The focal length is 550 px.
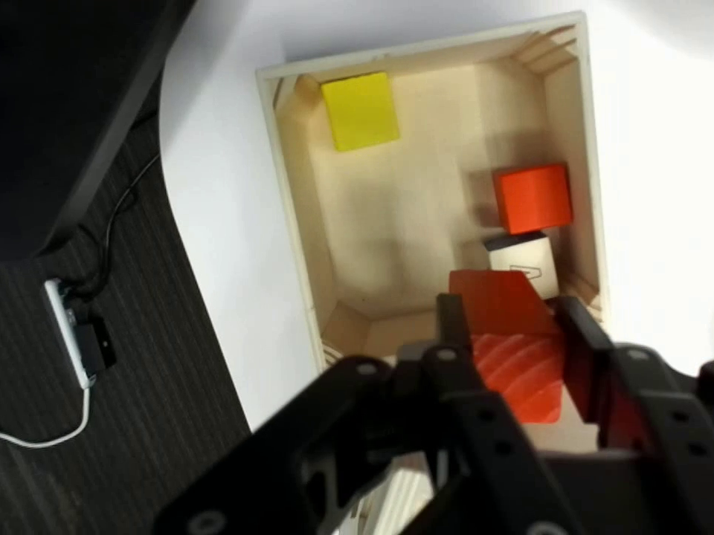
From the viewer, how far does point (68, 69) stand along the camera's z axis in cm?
19.7

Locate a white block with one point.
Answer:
(526, 264)

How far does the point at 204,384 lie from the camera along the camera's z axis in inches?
47.71

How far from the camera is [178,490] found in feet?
4.21

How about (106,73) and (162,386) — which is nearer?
(106,73)

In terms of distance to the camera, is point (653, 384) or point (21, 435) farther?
point (21, 435)

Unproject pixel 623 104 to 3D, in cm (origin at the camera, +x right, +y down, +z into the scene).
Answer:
(13.5, -8.3, 26.5)

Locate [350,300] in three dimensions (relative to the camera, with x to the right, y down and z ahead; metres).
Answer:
(-0.003, 0.018, 0.300)

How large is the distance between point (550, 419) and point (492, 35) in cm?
15.0

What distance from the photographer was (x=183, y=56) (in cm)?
28.1

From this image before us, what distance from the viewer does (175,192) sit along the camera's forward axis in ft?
0.97

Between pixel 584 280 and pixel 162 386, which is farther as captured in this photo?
pixel 162 386

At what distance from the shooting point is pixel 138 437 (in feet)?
4.13

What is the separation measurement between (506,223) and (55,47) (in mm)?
193

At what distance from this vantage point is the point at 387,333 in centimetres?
27.6

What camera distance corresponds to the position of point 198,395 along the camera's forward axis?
48.00 inches

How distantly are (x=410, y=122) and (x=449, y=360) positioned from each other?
0.594ft

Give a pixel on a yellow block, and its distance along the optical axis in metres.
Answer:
(361, 112), 0.250 metres

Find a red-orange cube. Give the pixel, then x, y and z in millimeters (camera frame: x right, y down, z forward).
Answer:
[535, 200], at (84, -32, 250)

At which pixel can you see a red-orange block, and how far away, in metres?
[515,356], 0.149 metres

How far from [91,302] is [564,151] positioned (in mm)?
1153
